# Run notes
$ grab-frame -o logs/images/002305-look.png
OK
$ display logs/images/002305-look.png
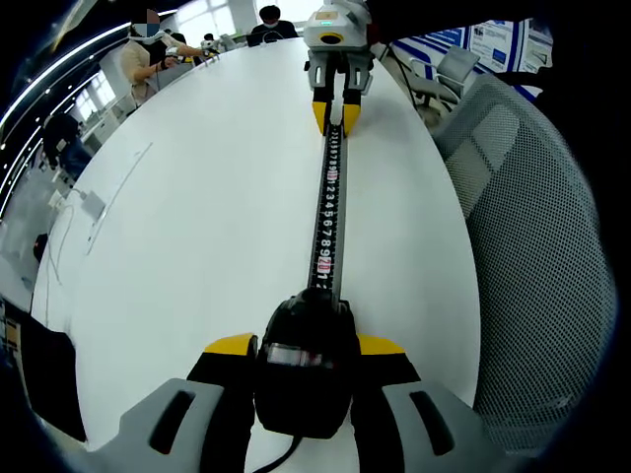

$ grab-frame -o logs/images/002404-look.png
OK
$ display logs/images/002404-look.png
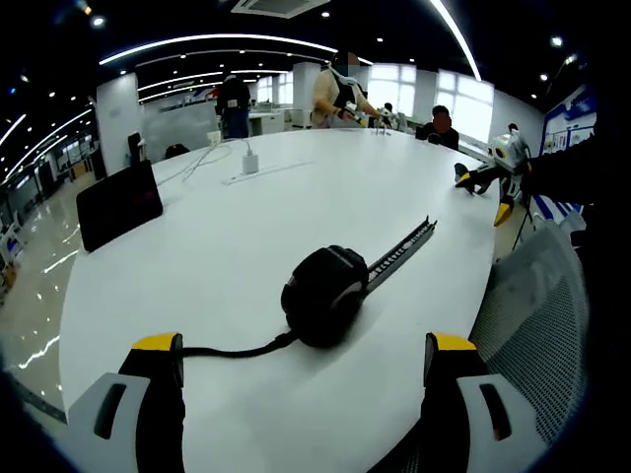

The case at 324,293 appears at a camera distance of 15.4cm.
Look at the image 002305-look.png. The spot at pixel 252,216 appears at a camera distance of 21.7cm.
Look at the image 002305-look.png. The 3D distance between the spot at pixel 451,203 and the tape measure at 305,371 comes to 23.7cm.
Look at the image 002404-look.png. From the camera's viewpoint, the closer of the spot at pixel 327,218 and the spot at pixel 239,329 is the spot at pixel 239,329.
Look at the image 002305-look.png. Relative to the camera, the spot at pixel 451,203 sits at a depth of 20.7cm.
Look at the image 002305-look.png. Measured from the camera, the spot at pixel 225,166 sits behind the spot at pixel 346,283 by 8.9cm.
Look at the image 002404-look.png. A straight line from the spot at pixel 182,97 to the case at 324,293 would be 705.7cm long.
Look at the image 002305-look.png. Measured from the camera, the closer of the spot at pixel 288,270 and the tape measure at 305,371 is the tape measure at 305,371.
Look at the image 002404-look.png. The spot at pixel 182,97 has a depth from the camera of 423.5cm.
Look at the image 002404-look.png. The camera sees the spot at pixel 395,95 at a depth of 448.7cm.
